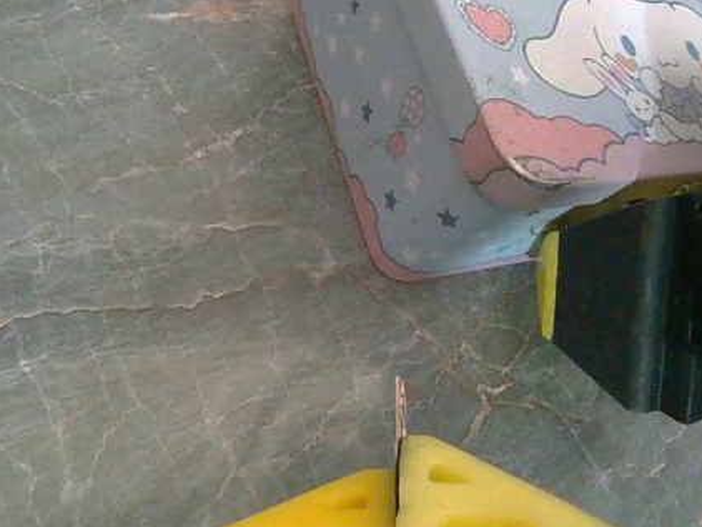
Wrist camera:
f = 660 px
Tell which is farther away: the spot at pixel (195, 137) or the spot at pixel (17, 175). spot at pixel (195, 137)
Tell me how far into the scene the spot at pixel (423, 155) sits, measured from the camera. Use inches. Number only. 7.3
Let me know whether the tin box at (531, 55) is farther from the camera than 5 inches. yes
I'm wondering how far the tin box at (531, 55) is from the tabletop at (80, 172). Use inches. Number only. 5.1
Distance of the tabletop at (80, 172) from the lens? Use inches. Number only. 7.4
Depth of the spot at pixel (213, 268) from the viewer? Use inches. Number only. 7.6
